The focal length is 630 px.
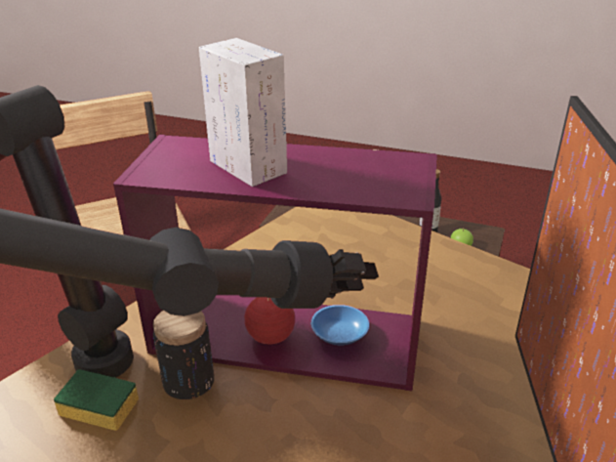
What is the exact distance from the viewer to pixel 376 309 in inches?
41.30

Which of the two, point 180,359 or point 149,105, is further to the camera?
point 149,105

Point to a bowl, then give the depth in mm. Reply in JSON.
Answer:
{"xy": [340, 324], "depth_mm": 995}

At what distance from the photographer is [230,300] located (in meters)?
1.054

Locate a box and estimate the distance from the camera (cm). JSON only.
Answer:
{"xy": [245, 109], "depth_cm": 74.0}

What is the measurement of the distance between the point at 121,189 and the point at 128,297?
6.212 ft

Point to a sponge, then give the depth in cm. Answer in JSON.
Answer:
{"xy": [97, 399], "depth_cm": 83.7}

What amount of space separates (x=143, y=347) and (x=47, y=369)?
0.477 ft

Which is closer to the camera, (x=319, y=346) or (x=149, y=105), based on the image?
(x=319, y=346)

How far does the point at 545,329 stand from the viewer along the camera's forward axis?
748 millimetres

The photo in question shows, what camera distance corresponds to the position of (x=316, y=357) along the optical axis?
3.080ft

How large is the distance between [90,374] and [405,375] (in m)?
0.451

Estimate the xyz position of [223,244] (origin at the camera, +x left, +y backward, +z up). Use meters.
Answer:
(0.398, -2.929, -0.064)

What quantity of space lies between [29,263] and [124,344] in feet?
1.286

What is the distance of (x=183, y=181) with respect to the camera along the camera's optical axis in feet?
2.646

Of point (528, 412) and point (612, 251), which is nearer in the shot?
point (612, 251)

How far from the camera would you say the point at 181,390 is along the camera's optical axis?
0.863 meters

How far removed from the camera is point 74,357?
90.4 centimetres

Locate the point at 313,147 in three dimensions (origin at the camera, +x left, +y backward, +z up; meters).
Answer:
(-0.008, -0.887, 0.117)

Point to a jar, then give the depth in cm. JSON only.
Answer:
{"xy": [184, 355], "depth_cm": 82.9}

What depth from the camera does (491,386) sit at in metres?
0.902
